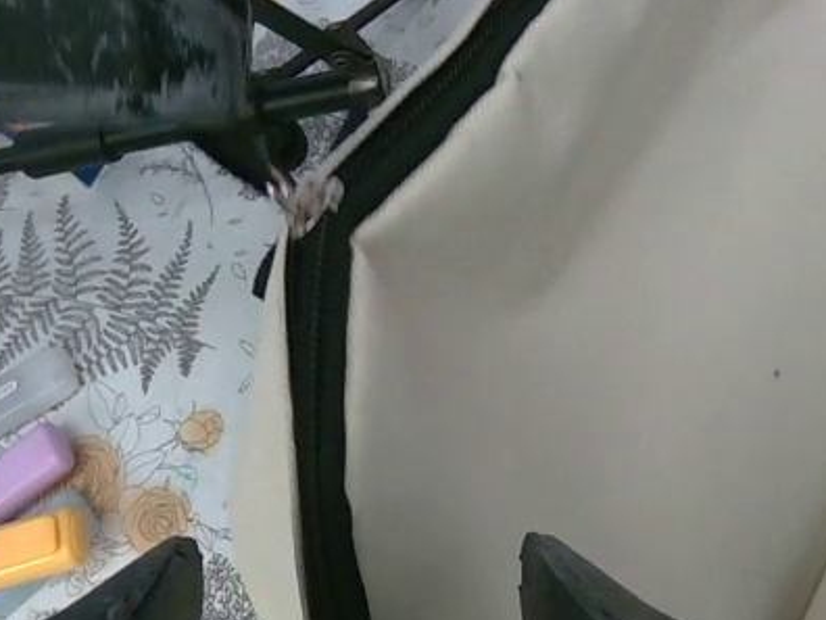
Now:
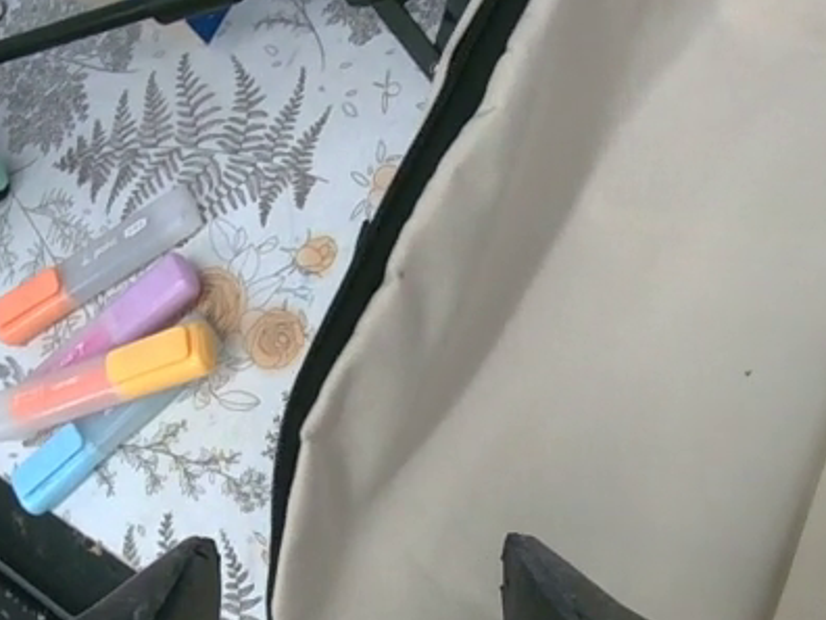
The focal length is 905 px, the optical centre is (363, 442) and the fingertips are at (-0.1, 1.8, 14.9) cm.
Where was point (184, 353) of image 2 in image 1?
[52, 548]
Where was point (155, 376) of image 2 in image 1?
[18, 570]
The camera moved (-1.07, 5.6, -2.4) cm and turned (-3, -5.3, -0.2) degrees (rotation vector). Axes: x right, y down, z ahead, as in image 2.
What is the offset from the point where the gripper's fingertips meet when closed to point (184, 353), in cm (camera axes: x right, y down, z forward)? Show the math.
In image 1: (52, 548)
Lens distortion: small
Corrected for the turn = (52, 548) rotated by (3, 5.3, 0.2) degrees = (144, 497)
Shift in y = 497 - 353 = 144 px
Pixels from centre = 497 - 442 = 55 px
Depth = (focal length · move down - pixels from centre · move ahead) / shift = (905 · 5.6 - 55 · (-2.4)) / 144 = (5068 - (-132)) / 144 = 5200 / 144 = 36.1 cm
Right of the camera = (x - centre x) · depth / focal length = (184 - 363) · 36.1 / 905 = -7.1 cm
Down from the camera = (y - centre y) · depth / focal length = (353 - 442) · 36.1 / 905 = -3.6 cm
Offset = (right, down, depth) - fingertips = (-7.1, -3.6, 36.1) - (-0.1, 1.8, 14.9) = (-7.0, -5.4, 21.2) cm
Between the fingers? no
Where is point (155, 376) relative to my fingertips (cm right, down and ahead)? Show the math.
In image 1: (18, 570)
Lens distortion: small
Corrected for the turn = (18, 570) rotated by (3, 5.3, 0.2) degrees = (112, 518)
Shift in y = 518 - 376 = 142 px
Pixels from centre = 518 - 442 = 76 px
Depth = (focal length · move down - pixels from centre · move ahead) / shift = (905 · 5.6 - 76 · (-2.4)) / 142 = (5068 - (-182.4)) / 142 = 5250.4 / 142 = 37.0 cm
Right of the camera = (x - centre x) · depth / focal length = (155 - 363) · 37.0 / 905 = -8.5 cm
Down from the camera = (y - centre y) · depth / focal length = (376 - 442) · 37.0 / 905 = -2.7 cm
Offset = (right, down, depth) - fingertips = (-8.5, -2.7, 37.0) - (-0.1, 1.8, 14.9) = (-8.4, -4.5, 22.1) cm
Between the fingers? no
